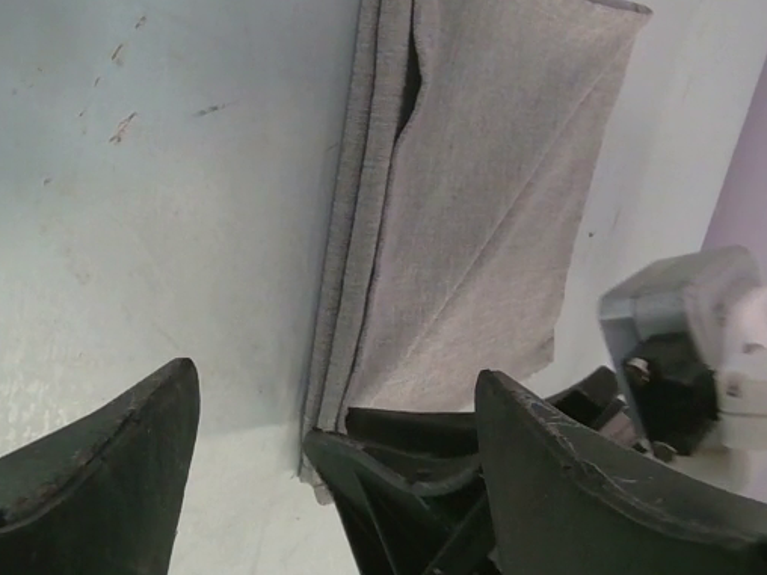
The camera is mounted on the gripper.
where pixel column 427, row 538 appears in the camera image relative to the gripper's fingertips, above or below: Below.
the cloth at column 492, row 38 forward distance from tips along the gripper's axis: 20.9 cm.
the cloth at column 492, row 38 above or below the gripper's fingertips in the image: Above.
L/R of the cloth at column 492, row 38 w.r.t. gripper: Right.
